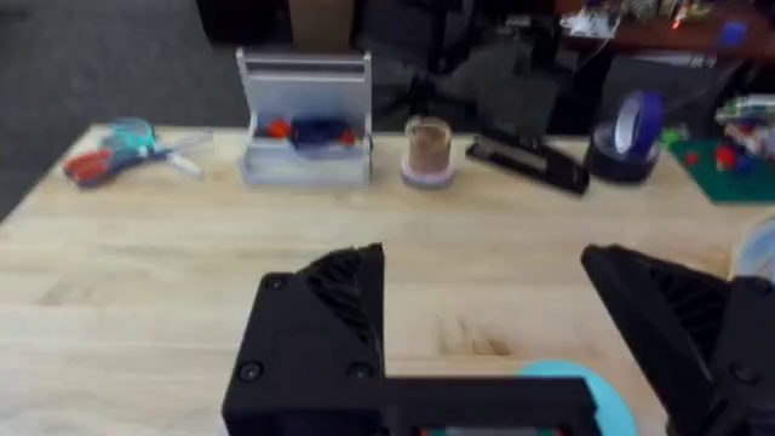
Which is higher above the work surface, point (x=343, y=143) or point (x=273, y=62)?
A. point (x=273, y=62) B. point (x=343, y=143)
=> A.
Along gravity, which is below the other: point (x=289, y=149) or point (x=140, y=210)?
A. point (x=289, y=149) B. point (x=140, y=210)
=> B.
